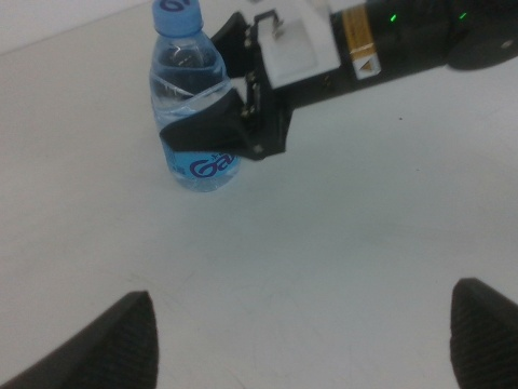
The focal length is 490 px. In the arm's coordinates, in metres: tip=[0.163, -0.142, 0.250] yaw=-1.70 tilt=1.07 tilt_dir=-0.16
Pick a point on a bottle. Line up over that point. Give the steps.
Bottle: pixel (189, 79)
Going straight down, the gripper lands: below the image
Error right in the image ≈ -0.069 m
Error up in the image ≈ 0.228 m
Image right, in the arm's axes = (cos(yaw), sin(yaw)) = (cos(-1.70), sin(-1.70)) = (-0.129, -0.992)
Image up, in the arm's axes = (-sin(yaw), cos(yaw)) = (0.992, -0.129)
Move = error right * image right + error up * image up = -0.069 * (-0.129, -0.992) + 0.228 * (0.992, -0.129) = (0.235, 0.039) m
New position = tip + move = (0.163, -0.142) + (0.235, 0.039) = (0.398, -0.103) m
Distance to move = sqrt(0.235^2 + 0.039^2) = 0.238 m
Already lined up (within 0.02 m)? 0.238 >= 0.02, so no
